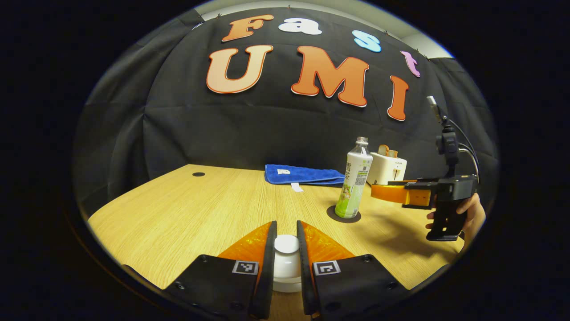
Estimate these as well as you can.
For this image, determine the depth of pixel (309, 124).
23 in.
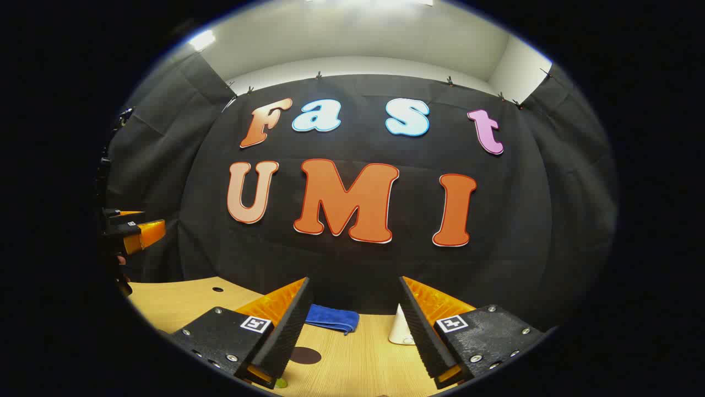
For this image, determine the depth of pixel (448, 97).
25 in.
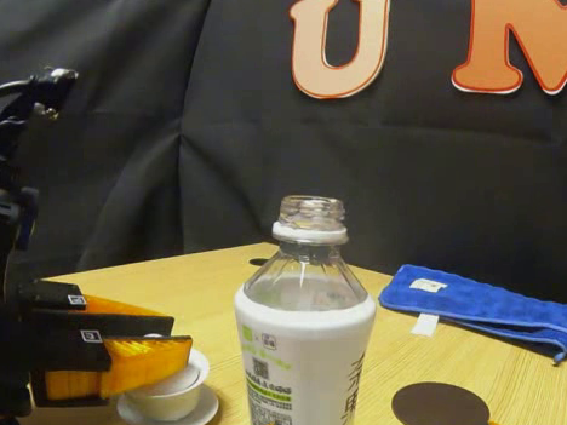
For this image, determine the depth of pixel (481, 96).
20 in.
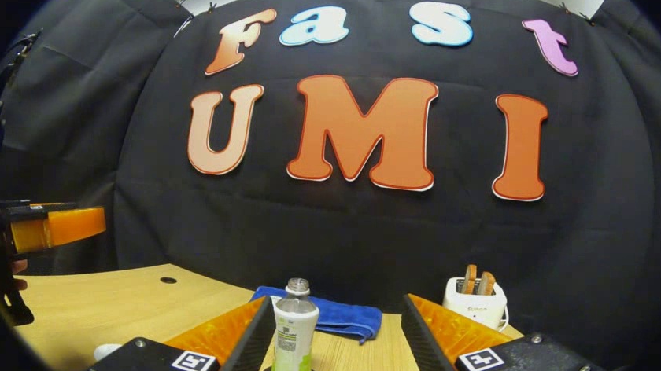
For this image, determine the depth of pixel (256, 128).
27 in.
